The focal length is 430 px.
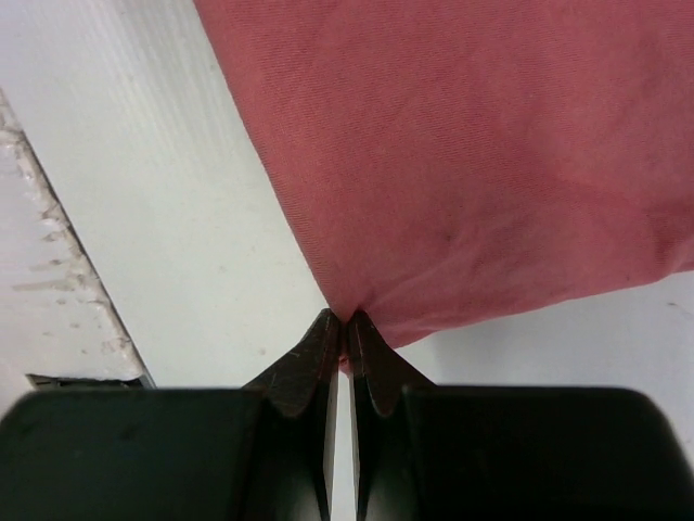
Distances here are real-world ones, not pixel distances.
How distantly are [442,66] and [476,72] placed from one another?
0.44 inches

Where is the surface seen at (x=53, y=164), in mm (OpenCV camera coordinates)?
(-153, -50, 224)

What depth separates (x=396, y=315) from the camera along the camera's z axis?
0.557ft

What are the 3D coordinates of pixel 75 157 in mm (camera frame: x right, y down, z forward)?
(-138, -52, 218)

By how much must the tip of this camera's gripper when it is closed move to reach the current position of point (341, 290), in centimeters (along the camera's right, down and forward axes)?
(-0.1, -0.9, 0.6)

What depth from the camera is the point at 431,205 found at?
0.16 meters

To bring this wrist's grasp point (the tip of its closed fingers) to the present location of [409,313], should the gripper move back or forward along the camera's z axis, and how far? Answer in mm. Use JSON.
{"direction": "forward", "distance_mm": 22}

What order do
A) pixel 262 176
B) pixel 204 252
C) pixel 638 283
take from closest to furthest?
pixel 638 283, pixel 262 176, pixel 204 252

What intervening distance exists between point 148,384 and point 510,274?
24.7 cm

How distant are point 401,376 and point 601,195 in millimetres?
114

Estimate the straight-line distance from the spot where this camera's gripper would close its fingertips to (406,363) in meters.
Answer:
0.06

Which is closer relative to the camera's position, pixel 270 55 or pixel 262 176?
pixel 270 55

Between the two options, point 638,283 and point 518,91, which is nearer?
point 518,91

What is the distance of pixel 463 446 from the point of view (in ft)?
0.10

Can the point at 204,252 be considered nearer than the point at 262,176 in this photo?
No

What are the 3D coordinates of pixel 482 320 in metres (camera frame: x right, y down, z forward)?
(0.060, 0.027, 0.184)

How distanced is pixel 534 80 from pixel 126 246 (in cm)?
21.4

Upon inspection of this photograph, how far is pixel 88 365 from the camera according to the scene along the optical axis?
290mm

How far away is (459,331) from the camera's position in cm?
20.0

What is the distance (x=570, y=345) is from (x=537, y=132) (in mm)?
99

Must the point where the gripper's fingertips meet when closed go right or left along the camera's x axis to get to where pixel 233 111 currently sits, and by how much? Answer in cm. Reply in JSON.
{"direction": "left", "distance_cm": 4.7}

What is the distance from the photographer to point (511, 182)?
15.2 centimetres

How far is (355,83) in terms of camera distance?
138 millimetres

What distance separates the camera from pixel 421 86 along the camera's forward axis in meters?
0.14

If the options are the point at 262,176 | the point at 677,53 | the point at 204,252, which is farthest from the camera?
the point at 204,252

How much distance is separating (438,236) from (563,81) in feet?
0.21

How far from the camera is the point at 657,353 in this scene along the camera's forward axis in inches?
7.05
